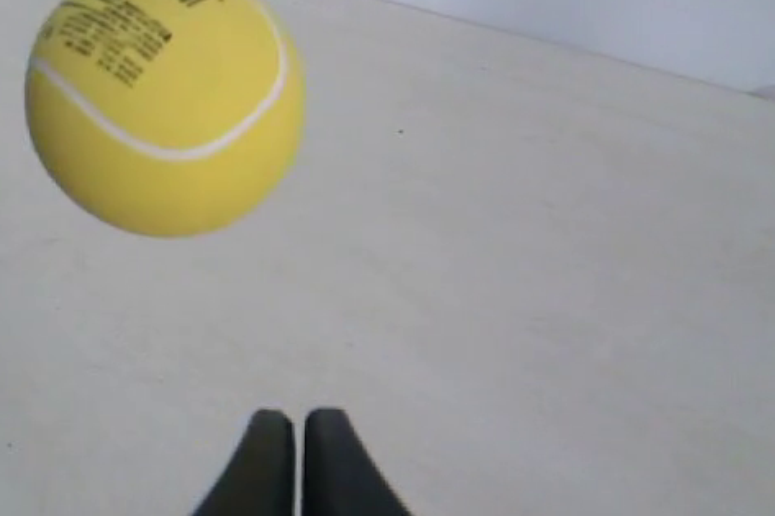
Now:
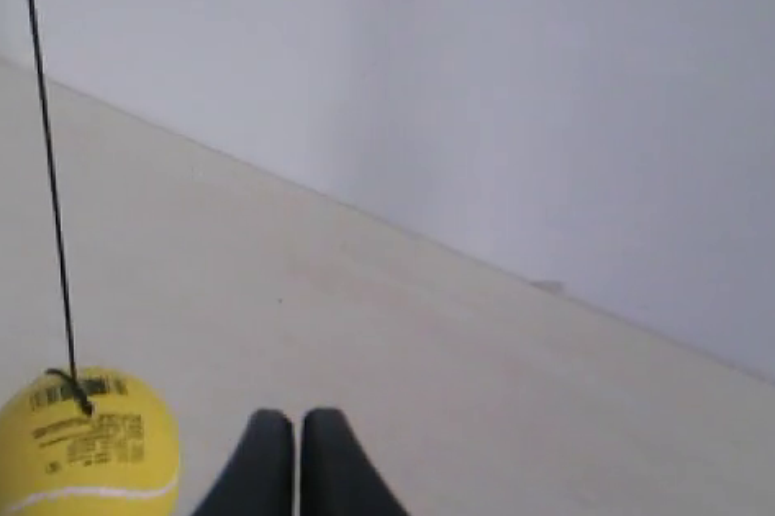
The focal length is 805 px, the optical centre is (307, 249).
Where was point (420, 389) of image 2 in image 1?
[591, 225]
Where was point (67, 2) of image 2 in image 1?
out of view
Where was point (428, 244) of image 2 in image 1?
[597, 61]
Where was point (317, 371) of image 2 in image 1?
[450, 211]
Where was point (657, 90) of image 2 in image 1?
out of view
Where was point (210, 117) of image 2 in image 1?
out of view
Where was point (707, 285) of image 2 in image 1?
out of view
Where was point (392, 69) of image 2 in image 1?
out of view
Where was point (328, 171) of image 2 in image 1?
out of view
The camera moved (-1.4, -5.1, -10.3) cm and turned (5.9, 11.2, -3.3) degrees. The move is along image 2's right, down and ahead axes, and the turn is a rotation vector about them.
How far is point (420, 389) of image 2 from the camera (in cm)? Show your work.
Same point in image 1: (591, 225)
Lens distortion: small
With the camera's turn undone = (591, 225) rotated by (-5.9, -11.2, 3.3) degrees = (423, 319)
Disparity in y = 319 - 389 = -70 px
Pixels from centre = 319 - 249 = 70 px
Depth = (focal length · move down - pixels from centre · move ahead) / disparity = (805 · (-5.1) - 70 · (-10.3)) / (-70) = (-4105.5 - (-721)) / (-70) = -3384.5 / (-70) = 48.4 cm
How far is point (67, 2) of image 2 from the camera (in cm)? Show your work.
Same point in image 1: out of view, so can't triangulate
Depth by eye ≈ 77.5 cm
